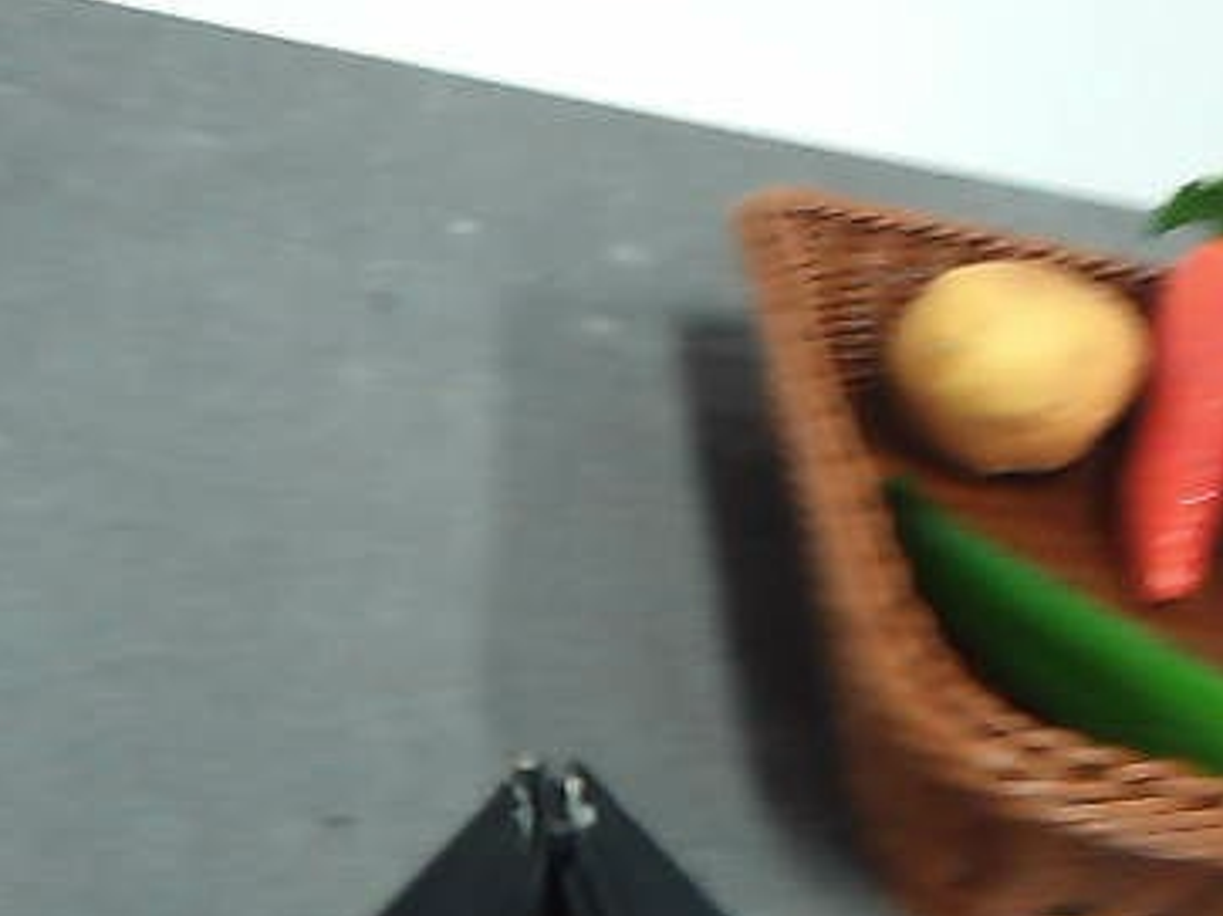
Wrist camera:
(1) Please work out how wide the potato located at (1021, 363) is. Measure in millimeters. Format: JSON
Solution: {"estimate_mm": 71}
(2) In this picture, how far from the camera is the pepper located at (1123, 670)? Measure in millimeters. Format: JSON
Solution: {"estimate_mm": 348}
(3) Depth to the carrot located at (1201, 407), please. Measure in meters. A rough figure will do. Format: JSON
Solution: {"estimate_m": 0.45}
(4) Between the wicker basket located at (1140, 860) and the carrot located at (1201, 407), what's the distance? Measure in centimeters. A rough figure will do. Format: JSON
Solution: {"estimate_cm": 22}
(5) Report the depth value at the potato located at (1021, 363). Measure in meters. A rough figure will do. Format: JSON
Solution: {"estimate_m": 0.44}
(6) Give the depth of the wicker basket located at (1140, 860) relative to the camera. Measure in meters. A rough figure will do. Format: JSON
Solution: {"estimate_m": 0.27}
